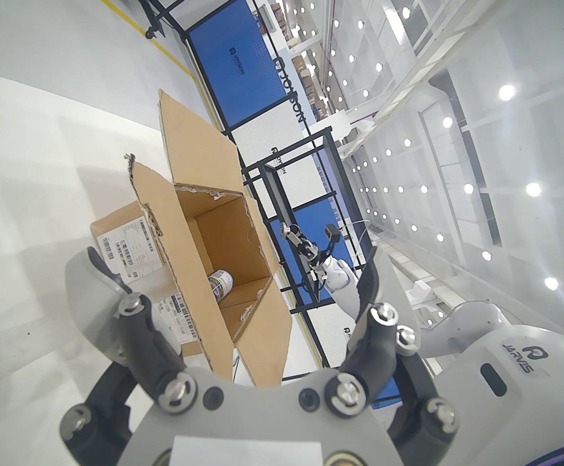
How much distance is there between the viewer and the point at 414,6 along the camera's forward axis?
3567 millimetres

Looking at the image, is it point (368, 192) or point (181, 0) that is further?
point (368, 192)

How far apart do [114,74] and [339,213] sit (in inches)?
111.70

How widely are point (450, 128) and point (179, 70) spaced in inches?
188.97

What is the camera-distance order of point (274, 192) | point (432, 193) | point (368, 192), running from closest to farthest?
1. point (274, 192)
2. point (432, 193)
3. point (368, 192)

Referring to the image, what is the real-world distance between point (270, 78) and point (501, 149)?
399.1 centimetres

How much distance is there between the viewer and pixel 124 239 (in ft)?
0.977

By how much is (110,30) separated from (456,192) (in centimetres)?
580.5

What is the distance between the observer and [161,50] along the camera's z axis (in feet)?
7.491

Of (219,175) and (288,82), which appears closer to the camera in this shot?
(219,175)

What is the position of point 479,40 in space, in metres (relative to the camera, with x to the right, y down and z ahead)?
(3.103, -3.006, 3.429)

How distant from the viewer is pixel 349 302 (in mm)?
782

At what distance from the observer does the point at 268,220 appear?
3.454 m

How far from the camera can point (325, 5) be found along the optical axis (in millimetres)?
4300

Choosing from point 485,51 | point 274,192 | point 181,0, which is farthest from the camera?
point 485,51

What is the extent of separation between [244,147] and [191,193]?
124.76 inches

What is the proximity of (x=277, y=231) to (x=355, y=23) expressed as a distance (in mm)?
4531

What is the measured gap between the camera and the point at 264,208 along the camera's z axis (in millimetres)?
3525

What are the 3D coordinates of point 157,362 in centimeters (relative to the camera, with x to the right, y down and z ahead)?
(-3.7, 3.8, 6.2)

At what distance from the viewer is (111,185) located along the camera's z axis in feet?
1.230

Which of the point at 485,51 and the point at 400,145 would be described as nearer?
the point at 485,51

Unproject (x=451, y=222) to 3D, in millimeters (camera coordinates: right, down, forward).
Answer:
(3586, -225, 4938)

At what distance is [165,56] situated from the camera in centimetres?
232.8
